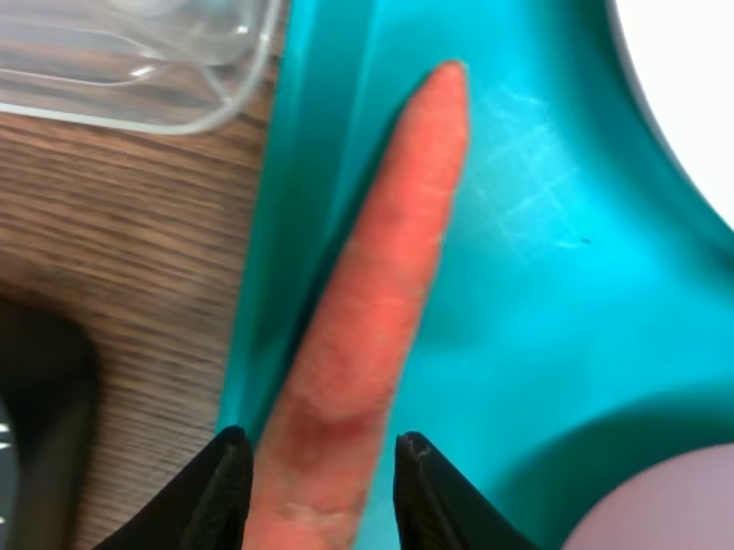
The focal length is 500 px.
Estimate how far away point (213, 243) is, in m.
0.127
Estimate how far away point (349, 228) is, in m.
0.117
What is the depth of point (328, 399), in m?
0.104
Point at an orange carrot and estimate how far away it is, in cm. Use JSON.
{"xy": [328, 422], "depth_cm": 10.4}
